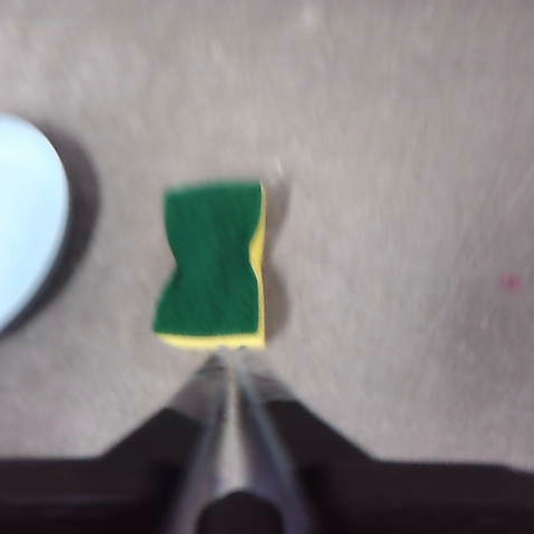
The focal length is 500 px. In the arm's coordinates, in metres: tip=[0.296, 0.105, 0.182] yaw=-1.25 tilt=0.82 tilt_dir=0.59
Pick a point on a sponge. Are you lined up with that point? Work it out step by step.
Sponge: pixel (209, 308)
Spot straight below the gripper: (313, 429)
Offset right in the image ≈ -0.052 m
Offset up in the image ≈ 0.065 m
Image right, in the arm's axes = (cos(yaw), sin(yaw)) = (cos(-1.25), sin(-1.25)) = (0.315, -0.949)
Image up, in the arm's axes = (-sin(yaw), cos(yaw)) = (0.949, 0.315)
Move = offset right · image right + offset up · image up = -0.052 · (0.315, -0.949) + 0.065 · (0.949, 0.315) = (0.045, 0.070) m
Goal = tip + move = (0.296, 0.105) + (0.045, 0.070) = (0.341, 0.175) m
Length of the move = √(0.045² + 0.070²) = 0.083 m
Lined up (within 0.02 m)? 0.083 ≥ 0.02, so no
